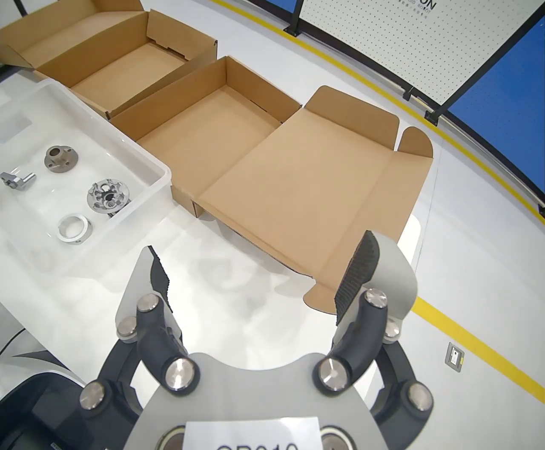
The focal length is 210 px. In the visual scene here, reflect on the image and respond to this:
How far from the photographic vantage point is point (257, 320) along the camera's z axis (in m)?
0.323

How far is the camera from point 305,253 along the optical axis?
272 millimetres

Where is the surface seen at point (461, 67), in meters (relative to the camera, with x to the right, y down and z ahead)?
(1.349, -1.076, 1.179)

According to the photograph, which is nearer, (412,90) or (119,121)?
(119,121)

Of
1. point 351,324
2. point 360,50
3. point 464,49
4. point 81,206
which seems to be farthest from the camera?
point 360,50

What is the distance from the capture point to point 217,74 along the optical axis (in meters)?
0.451

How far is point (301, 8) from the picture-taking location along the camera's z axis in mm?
1422

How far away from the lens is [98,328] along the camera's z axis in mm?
279

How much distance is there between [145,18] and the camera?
0.470m

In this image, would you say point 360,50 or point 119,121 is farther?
point 360,50

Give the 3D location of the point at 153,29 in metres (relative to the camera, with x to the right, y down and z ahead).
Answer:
(-0.278, -0.509, 0.481)

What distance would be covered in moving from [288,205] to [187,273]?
0.625 ft

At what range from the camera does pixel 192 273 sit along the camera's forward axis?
0.329 m

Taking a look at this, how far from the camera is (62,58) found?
379 millimetres

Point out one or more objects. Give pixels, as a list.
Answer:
- plain silver ring (75, 227)

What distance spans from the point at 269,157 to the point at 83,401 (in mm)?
347

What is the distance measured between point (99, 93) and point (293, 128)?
0.428 m

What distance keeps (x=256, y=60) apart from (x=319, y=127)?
49.82 inches
